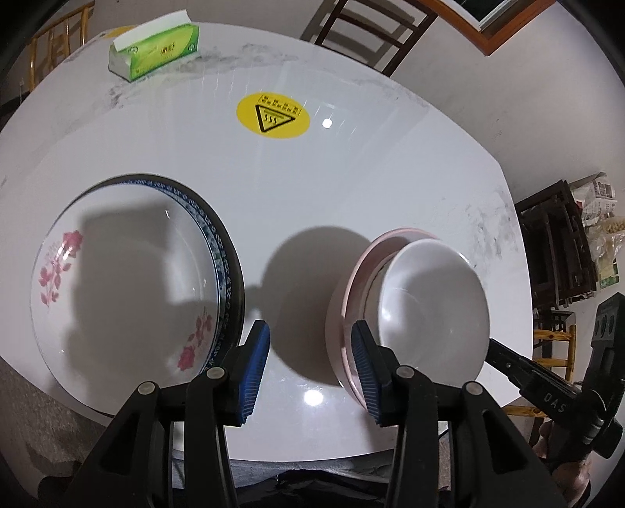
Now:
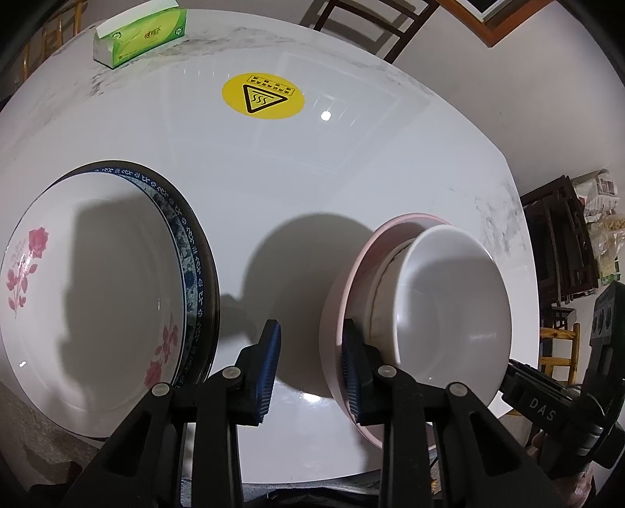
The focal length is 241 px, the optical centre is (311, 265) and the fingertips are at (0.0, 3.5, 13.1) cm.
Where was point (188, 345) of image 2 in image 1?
[218, 332]
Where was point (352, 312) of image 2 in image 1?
[351, 314]
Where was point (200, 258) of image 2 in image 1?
[228, 261]
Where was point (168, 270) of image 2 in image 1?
[200, 270]
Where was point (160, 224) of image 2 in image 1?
[194, 230]
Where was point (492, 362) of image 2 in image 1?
[469, 360]
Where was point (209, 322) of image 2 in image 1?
[236, 313]
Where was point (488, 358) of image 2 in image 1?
[466, 357]
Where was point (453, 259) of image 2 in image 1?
[435, 269]
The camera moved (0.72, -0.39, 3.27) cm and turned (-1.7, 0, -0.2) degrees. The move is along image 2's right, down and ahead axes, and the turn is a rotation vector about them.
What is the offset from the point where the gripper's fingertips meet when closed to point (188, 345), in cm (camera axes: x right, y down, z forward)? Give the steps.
Match in image 1: (218, 332)
Lens distortion: too large to triangulate
Depth by eye ≈ 12.0 cm
Right of the camera ≈ -7.0 cm
Down from the camera ≈ 4.6 cm
From the fingertips = (right, down, depth) − fingertips = (-7.0, 4.6, 12.0) − (0.0, 3.5, 13.1) = (-7.0, 1.1, -1.1) cm
Between the fingers? no
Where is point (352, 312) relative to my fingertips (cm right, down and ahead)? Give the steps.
Match in image 1: (351, 314)
Lens distortion: small
Corrected for the turn = (351, 314) rotated by (1.7, 0, 0.2) degrees = (351, 307)
Shift in y = 307 − 312 = -5 px, too small to triangulate
Depth by eye ≈ 11.6 cm
Right of the camera = (x − centre x) × depth / focal length = (352 − 311) × 11.6 / 241 = 2.0 cm
Down from the camera = (y − centre y) × depth / focal length = (312 − 265) × 11.6 / 241 = 2.3 cm
From the fingertips = (right, down, depth) − fingertips = (2.0, 2.3, 11.6) − (0.0, 3.5, 13.1) = (2.0, -1.2, -1.5) cm
Between the fingers? maybe
